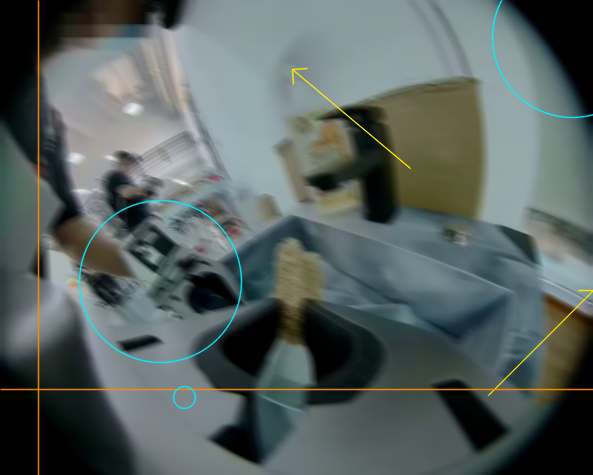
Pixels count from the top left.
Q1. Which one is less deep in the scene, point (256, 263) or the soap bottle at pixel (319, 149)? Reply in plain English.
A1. The closer one is the soap bottle at pixel (319, 149).

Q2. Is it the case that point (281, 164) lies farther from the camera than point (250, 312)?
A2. Yes.

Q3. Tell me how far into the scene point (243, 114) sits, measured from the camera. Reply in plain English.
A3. It's roughly 58.9cm from the lens.

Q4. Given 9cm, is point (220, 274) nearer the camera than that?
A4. No.

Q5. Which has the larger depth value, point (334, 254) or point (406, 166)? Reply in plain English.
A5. Point (334, 254) lies farther out.

